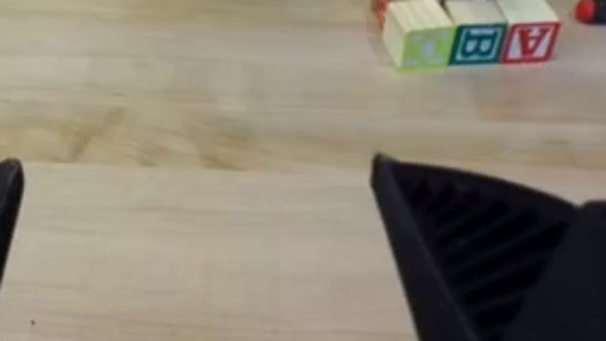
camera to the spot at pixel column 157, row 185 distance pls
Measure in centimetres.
I'd estimate 39.0 centimetres.
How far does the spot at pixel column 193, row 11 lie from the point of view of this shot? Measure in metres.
It's 0.501 metres away.
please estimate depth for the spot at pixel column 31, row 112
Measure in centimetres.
Depth: 41.9 centimetres.
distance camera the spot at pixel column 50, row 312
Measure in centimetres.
Around 33.2 centimetres.
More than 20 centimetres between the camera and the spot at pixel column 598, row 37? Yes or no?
yes
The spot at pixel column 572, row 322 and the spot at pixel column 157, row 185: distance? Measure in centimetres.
I get 28.8 centimetres.
